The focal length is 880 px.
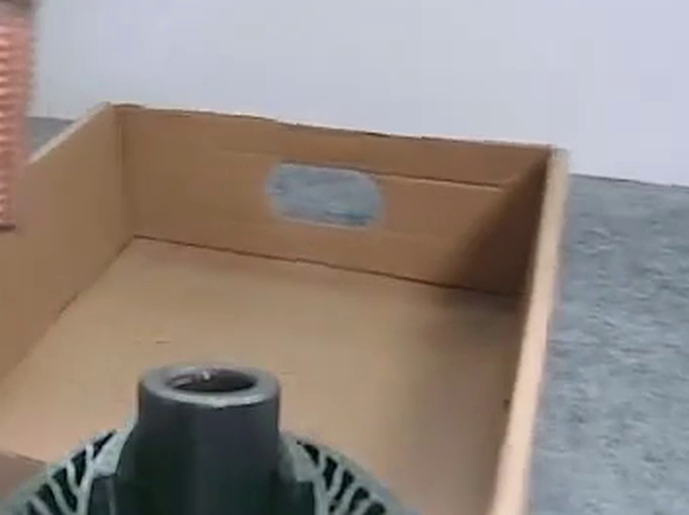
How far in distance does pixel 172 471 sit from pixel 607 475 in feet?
0.662

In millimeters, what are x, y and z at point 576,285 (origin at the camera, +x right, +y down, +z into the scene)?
(96, 12, 370)

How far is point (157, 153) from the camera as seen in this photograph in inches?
14.42

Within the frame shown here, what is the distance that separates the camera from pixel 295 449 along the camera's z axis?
0.385 feet

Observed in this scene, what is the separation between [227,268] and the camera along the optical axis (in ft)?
1.224

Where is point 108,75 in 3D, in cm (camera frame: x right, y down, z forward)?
(-13.2, -10.2, 49.3)

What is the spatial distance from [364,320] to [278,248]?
2.24 inches

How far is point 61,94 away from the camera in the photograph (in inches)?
19.99

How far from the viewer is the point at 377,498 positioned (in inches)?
4.18

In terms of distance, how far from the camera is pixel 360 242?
1.195 feet

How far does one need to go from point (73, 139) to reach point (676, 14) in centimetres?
27.1

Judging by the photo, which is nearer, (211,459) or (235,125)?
(211,459)

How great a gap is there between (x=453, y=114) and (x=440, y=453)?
0.732 ft

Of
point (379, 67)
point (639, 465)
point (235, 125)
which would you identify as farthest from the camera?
point (379, 67)

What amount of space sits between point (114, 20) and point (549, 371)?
30.2 cm

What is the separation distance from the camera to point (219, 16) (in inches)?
18.07

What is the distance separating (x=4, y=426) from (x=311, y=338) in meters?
0.113

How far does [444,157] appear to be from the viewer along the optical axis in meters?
0.337

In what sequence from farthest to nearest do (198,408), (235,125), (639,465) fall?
(235,125) > (639,465) > (198,408)

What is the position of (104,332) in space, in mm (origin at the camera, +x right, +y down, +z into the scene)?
(-92, 29, 332)

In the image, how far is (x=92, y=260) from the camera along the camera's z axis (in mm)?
359

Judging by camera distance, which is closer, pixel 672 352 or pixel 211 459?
pixel 211 459

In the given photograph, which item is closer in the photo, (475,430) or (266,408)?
(266,408)
